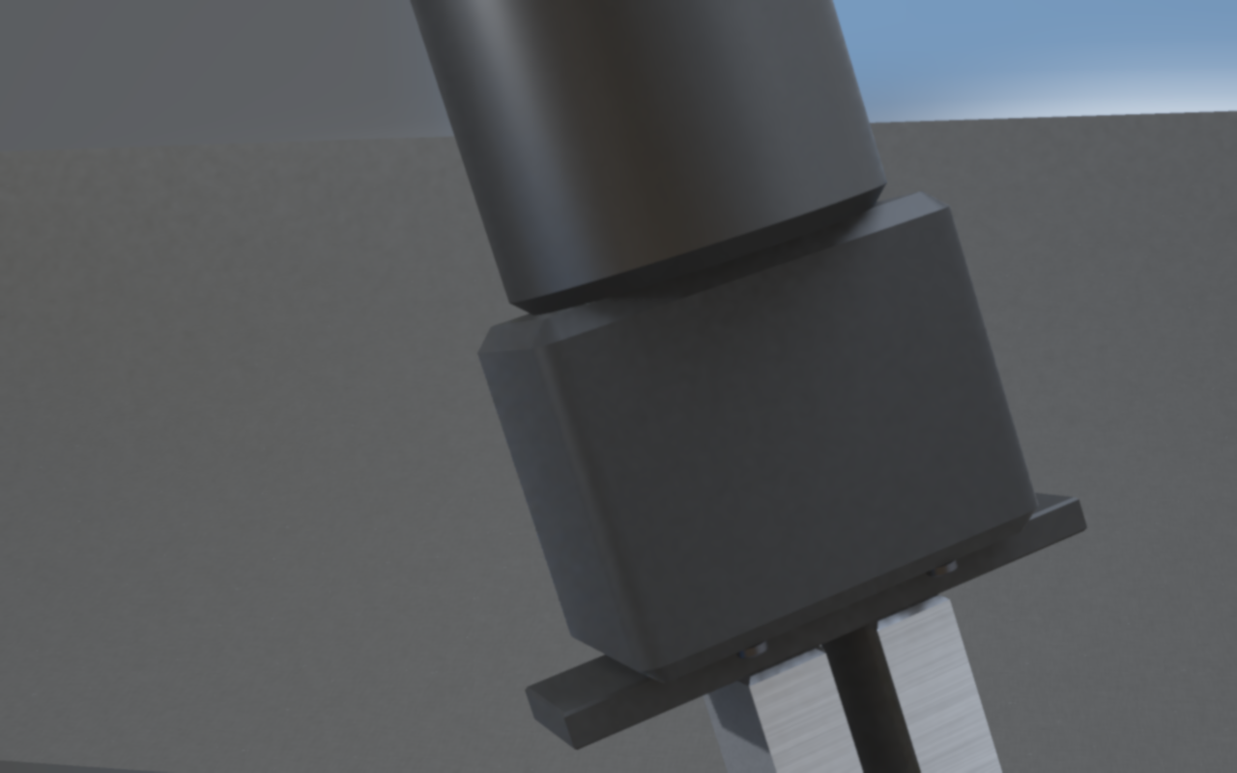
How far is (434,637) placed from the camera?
2201 millimetres

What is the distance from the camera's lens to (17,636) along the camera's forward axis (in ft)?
7.57

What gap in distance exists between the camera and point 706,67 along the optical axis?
21.5cm

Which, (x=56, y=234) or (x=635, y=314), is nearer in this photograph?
(x=635, y=314)

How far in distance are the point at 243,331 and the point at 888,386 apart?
3277 mm

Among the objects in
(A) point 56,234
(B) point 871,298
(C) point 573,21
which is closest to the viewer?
(C) point 573,21

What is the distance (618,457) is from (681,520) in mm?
13

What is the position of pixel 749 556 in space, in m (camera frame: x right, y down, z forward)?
(0.019, 0.025, 0.229)

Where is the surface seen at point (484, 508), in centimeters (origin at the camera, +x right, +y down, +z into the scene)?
(-21.7, 19.8, 254.2)

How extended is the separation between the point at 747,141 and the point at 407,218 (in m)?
3.90

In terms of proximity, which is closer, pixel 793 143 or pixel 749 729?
pixel 793 143

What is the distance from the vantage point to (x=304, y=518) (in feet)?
8.43

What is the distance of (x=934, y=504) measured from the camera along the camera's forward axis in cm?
23.9

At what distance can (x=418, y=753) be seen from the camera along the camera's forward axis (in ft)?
6.42

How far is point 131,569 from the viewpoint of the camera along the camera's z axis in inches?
96.96

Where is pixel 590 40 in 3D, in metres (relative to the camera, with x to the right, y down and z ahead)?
(-0.004, -0.048, 0.215)

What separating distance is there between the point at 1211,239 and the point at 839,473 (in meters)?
3.39

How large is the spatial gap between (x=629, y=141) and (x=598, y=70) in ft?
0.04

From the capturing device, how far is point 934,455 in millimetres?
239

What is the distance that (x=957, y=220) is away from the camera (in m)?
3.64

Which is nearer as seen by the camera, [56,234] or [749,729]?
[749,729]

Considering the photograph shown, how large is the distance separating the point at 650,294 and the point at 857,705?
0.269 ft

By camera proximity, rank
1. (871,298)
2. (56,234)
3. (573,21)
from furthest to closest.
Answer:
(56,234) > (871,298) > (573,21)
